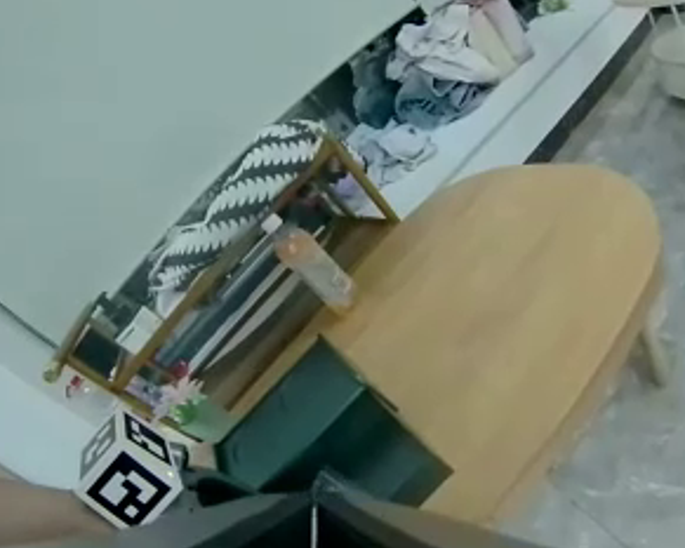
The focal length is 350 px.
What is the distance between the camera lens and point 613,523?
48.0cm

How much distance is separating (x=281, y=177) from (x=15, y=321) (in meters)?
1.022

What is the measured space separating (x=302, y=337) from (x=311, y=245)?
20.8cm

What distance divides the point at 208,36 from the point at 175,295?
826mm

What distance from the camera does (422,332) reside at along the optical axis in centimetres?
50.2

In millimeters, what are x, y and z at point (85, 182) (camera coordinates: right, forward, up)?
(-754, 917, 295)

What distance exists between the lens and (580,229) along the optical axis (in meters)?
0.438

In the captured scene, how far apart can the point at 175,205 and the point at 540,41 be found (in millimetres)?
1456

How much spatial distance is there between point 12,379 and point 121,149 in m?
0.741

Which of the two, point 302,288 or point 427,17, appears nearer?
point 302,288

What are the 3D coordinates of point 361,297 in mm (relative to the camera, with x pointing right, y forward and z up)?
(35, 665, -43)

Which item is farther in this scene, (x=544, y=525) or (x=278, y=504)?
(x=544, y=525)

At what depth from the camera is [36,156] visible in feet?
2.748

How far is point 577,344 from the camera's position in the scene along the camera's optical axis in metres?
0.337

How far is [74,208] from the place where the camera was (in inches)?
36.07

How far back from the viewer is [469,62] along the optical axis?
3.556 feet

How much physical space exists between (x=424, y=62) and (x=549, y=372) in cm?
118.3

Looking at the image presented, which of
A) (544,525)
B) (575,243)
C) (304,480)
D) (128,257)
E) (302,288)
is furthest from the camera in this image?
(128,257)

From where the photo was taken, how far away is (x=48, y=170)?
862 mm

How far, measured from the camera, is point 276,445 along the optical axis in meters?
0.423

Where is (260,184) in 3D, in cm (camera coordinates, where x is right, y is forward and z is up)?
(-14.3, 61.6, 15.9)

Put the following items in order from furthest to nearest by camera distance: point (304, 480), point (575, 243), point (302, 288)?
point (302, 288)
point (575, 243)
point (304, 480)

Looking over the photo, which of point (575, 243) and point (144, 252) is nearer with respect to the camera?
point (575, 243)
